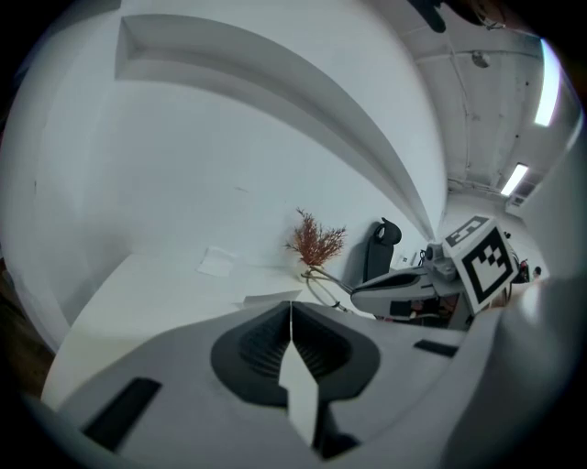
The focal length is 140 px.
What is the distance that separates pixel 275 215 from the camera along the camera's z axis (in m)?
0.522

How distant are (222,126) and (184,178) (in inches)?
7.68

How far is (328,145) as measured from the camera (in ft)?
1.779

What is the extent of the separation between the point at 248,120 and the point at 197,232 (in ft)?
1.320

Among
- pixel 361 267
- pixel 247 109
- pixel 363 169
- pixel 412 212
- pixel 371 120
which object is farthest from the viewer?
pixel 412 212

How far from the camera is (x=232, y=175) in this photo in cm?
40.3

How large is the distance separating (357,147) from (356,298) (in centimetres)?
76.7

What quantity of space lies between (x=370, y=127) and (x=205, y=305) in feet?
2.865

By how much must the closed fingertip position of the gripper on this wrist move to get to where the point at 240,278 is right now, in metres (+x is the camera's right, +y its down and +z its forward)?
(-0.182, 0.095, 0.323)

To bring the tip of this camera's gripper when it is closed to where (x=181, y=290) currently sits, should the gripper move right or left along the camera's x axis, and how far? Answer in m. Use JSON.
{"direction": "left", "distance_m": 0.295}

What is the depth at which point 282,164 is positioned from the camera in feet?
1.554

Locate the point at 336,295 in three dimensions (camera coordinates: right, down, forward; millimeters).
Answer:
(170, 241, 508)

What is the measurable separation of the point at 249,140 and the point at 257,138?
26 mm

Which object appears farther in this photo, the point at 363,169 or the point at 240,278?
the point at 363,169

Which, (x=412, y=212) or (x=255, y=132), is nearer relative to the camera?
(x=255, y=132)

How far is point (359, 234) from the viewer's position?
2.795ft

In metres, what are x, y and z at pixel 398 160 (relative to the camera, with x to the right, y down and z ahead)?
(0.610, -0.429, 0.631)

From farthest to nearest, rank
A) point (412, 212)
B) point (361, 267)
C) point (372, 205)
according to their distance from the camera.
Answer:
point (412, 212), point (361, 267), point (372, 205)

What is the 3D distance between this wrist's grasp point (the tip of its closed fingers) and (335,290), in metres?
0.497

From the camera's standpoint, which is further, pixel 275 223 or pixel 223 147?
pixel 275 223

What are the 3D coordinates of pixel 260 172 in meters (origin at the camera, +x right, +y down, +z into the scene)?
(-0.110, -0.213, 0.445)

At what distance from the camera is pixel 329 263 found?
0.781 m

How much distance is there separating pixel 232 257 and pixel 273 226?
0.640ft

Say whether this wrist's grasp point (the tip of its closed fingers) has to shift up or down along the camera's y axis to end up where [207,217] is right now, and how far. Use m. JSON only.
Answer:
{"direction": "up", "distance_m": 0.108}

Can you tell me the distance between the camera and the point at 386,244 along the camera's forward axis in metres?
0.891

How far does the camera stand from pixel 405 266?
160.3cm

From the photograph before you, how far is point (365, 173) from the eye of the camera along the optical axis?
71.8 centimetres
